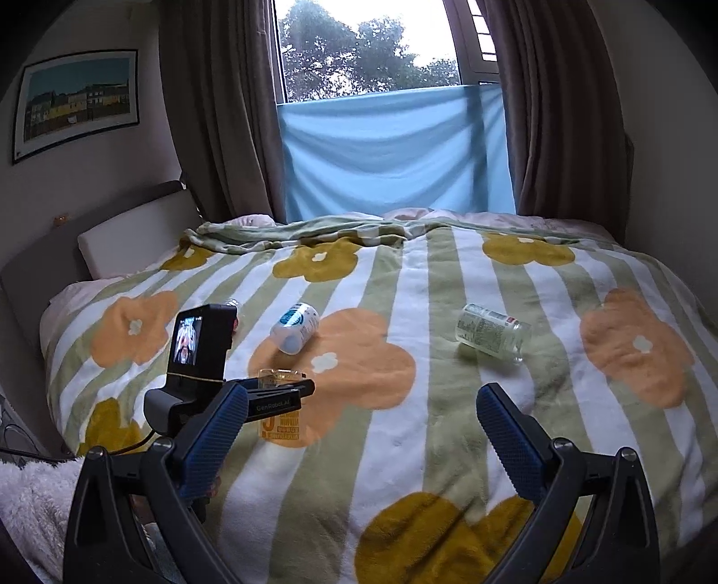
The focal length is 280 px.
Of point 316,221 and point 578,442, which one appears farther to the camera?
point 316,221

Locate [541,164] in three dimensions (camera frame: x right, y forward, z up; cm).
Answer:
(70.8, 82.5, 50.9)

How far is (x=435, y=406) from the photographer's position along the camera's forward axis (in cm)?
31.3

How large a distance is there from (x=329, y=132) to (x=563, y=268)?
109.5 cm

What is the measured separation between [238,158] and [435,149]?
85.2cm

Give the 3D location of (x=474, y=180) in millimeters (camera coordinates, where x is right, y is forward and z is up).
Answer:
(518, 1105, 508)

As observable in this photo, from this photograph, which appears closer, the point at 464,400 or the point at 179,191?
the point at 464,400

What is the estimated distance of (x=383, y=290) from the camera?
0.586 meters

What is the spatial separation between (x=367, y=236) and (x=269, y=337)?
1.412 feet

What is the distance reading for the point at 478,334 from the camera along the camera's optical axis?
372 millimetres

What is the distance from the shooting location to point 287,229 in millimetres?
939

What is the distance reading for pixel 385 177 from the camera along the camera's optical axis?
1175mm

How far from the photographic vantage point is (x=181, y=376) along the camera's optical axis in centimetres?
20.4

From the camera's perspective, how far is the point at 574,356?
12.89 inches

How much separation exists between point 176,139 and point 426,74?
1.238 meters

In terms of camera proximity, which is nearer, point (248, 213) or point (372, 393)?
point (372, 393)

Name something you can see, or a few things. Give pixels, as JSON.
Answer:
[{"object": "window", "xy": [366, 44]}]

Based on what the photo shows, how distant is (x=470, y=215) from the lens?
950mm
